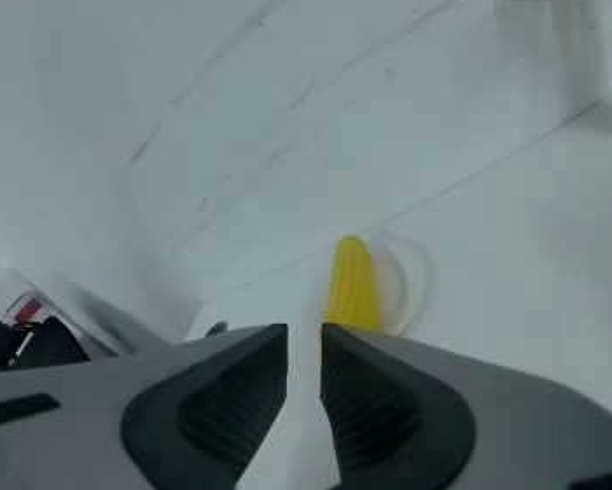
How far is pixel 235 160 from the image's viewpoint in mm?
351

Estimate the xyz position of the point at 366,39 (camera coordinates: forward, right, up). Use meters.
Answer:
(0.228, 0.067, 0.219)

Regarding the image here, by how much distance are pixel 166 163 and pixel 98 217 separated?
27.0 cm

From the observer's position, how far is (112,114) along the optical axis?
0.323 metres

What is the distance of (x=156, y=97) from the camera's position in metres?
0.299

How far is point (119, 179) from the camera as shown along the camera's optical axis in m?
0.406

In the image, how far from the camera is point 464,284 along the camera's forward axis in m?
0.243

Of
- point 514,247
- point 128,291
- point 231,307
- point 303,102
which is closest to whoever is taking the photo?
point 514,247

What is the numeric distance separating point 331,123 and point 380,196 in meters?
0.125

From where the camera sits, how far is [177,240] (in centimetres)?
48.3

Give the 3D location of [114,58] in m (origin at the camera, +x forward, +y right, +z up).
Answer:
(0.264, -0.275, 0.252)

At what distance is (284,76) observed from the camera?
0.874ft

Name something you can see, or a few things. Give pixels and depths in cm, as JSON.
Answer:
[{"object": "corn", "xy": [352, 277], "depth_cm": 30.0}]

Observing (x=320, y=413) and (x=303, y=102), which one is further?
(x=303, y=102)

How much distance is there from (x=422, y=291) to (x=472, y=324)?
0.222ft

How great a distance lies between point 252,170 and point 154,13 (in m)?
0.251

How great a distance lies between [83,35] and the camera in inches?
9.44

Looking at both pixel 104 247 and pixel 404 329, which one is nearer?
pixel 404 329
